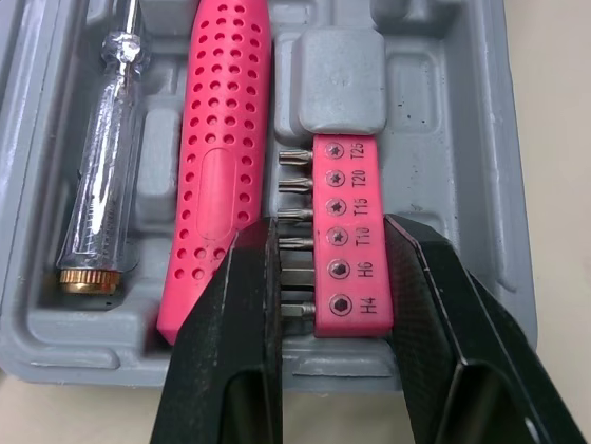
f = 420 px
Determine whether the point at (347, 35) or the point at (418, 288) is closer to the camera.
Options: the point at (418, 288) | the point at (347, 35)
the point at (418, 288)
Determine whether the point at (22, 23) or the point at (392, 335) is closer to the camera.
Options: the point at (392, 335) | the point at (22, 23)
the point at (392, 335)
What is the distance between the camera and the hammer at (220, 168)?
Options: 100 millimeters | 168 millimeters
100 millimeters
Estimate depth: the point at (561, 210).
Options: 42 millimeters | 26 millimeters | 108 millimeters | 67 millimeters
108 millimeters
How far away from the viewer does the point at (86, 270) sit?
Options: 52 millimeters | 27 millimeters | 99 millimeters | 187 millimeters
99 millimeters
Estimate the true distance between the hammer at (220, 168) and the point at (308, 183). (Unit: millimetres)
22 millimeters
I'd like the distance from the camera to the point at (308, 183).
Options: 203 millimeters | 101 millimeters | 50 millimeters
101 millimeters
